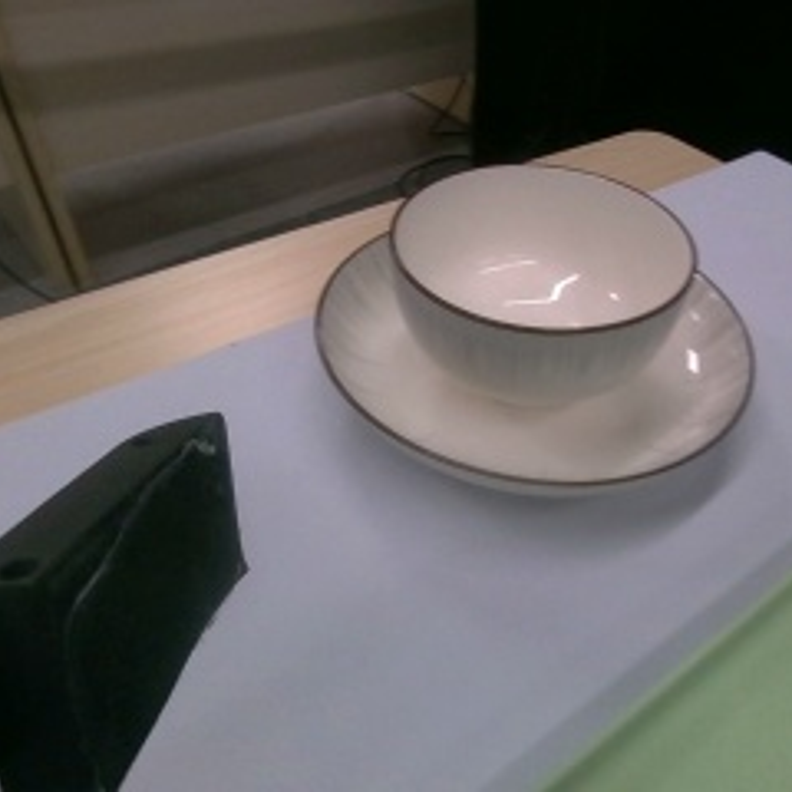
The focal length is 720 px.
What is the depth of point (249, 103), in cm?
138.7
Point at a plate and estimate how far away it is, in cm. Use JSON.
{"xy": [585, 447], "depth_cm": 28.3}
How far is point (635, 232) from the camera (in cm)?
29.1
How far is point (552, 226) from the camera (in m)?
0.311
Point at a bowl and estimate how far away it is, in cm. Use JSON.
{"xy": [542, 252], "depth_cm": 31.8}
